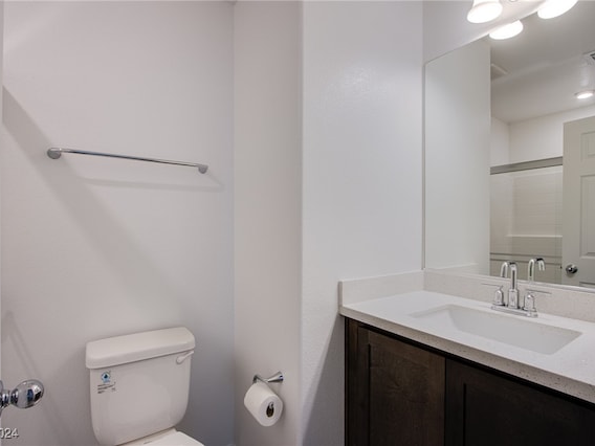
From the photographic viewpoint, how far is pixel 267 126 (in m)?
1.40

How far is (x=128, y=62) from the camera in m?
1.40

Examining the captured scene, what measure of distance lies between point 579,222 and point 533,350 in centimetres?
50

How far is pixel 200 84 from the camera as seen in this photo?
62.5 inches

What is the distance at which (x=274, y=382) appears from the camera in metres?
1.32

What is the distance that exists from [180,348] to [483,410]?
1.07 m

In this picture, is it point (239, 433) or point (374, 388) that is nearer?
point (374, 388)

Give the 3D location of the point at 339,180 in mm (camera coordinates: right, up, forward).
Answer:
(171, 172, 1287)

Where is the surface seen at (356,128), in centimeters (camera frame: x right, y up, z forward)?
(25, 40, 134)

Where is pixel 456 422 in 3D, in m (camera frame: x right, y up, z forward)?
(0.46, -0.57, 0.92)

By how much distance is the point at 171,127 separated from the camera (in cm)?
150

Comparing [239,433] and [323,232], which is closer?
[323,232]

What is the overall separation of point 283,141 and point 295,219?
1.08 ft

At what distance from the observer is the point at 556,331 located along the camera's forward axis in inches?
41.4

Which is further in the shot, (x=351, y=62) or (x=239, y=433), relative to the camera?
(x=239, y=433)

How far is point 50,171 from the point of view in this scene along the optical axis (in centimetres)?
124

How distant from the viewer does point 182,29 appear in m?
1.54

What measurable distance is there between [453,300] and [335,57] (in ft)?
3.77

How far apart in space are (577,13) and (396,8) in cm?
70

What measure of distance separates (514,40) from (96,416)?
2219mm

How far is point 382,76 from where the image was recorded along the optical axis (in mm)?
1440
